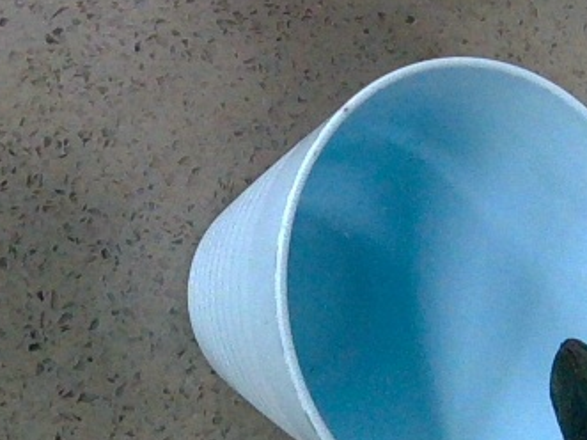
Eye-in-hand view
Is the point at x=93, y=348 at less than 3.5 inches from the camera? No.
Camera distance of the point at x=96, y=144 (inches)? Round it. Its depth is about 7 inches.
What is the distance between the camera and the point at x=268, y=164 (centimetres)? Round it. Looks like 19 centimetres.
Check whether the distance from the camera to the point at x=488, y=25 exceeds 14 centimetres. Yes.
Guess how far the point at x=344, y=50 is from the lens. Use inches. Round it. 8 inches or so.
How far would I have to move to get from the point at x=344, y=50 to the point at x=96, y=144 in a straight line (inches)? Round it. Around 3 inches.
